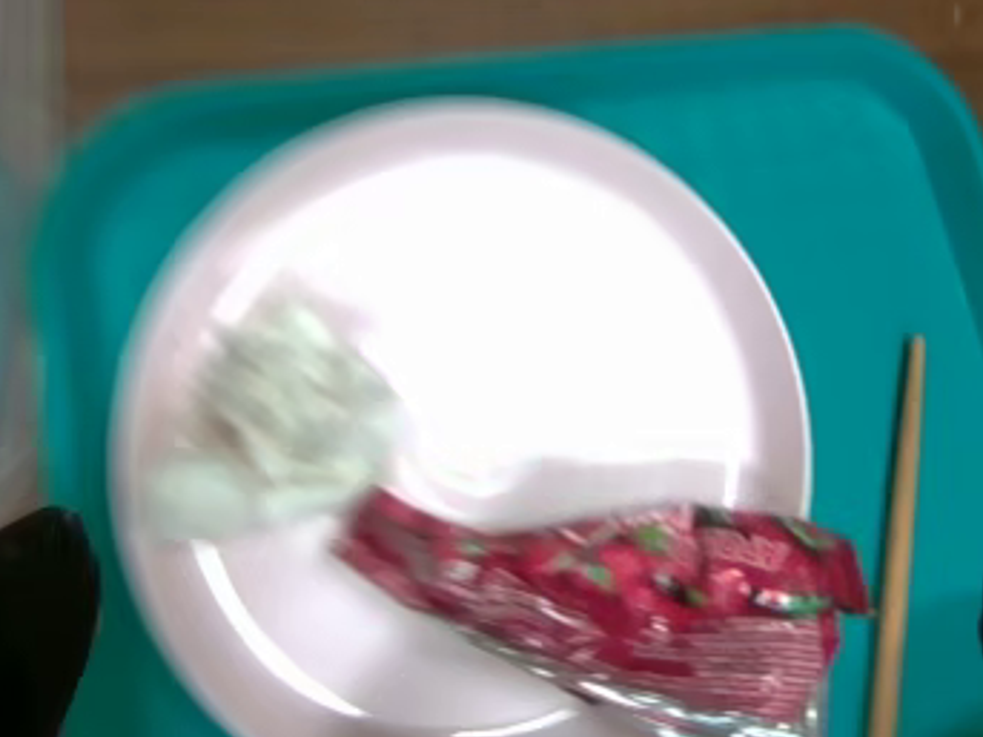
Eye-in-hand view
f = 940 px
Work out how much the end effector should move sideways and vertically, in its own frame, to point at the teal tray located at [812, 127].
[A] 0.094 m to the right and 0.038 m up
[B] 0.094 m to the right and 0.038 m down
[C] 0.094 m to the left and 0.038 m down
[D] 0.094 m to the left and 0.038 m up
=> [B] 0.094 m to the right and 0.038 m down
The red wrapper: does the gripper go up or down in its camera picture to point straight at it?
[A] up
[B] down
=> [B] down
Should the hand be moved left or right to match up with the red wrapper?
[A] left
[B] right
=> [B] right
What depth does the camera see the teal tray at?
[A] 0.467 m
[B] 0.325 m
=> [B] 0.325 m
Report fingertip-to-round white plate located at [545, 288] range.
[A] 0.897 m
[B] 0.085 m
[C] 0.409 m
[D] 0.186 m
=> [D] 0.186 m
